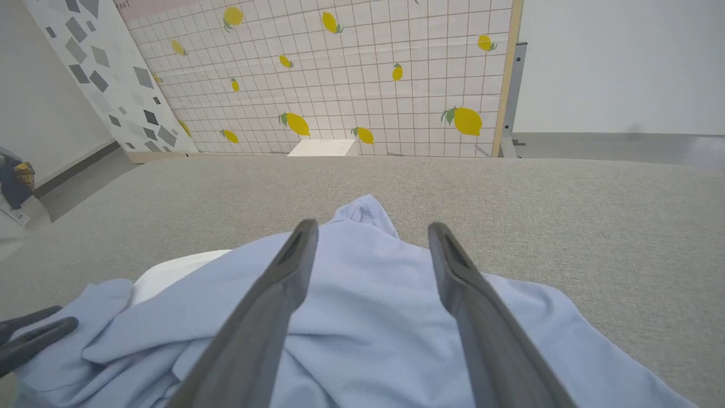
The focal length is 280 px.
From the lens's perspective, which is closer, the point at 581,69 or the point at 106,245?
the point at 106,245

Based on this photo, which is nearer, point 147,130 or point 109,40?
point 109,40

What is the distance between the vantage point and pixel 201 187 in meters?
0.449

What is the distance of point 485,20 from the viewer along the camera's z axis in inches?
26.86

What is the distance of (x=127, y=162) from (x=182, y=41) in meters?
1.044

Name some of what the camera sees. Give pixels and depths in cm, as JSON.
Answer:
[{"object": "blue cloth", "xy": [367, 306], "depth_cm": 20.3}]

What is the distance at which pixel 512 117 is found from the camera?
3.196 feet

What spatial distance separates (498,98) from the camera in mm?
788

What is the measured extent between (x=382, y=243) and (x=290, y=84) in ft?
2.836

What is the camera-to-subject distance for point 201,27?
899 millimetres

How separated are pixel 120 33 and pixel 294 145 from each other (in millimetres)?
771

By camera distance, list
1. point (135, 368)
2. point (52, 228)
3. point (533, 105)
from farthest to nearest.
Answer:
point (533, 105) → point (52, 228) → point (135, 368)

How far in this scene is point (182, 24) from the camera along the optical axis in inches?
35.87

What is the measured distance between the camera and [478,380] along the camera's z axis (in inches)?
2.55

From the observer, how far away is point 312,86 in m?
0.930

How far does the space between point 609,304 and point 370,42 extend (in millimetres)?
811

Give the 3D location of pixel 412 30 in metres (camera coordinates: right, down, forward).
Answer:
(0.134, -0.466, 0.743)

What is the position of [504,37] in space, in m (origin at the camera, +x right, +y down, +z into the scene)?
(0.360, -0.421, 0.694)
